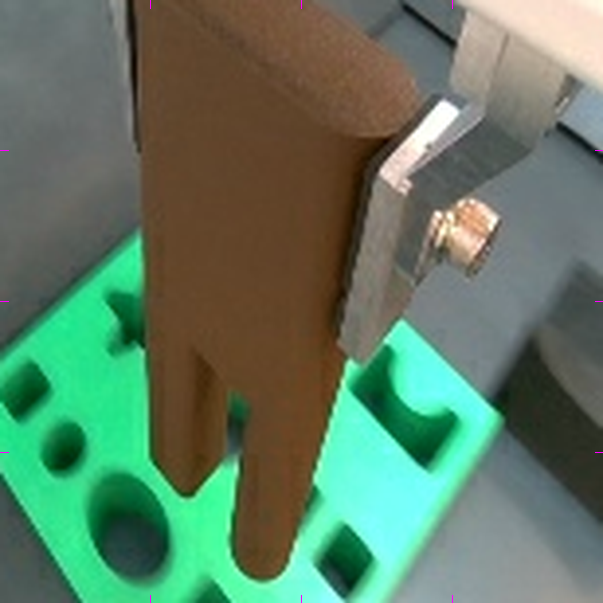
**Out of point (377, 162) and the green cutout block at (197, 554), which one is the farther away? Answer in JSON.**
{"estimate": "green cutout block at (197, 554)"}

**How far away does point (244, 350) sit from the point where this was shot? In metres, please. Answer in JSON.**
{"estimate_m": 0.168}

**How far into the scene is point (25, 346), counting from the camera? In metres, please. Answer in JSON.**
{"estimate_m": 0.369}

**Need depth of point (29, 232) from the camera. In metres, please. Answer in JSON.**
{"estimate_m": 0.427}

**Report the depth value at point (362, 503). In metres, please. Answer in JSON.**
{"estimate_m": 0.356}

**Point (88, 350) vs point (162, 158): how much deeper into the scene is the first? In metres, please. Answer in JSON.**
{"estimate_m": 0.219}

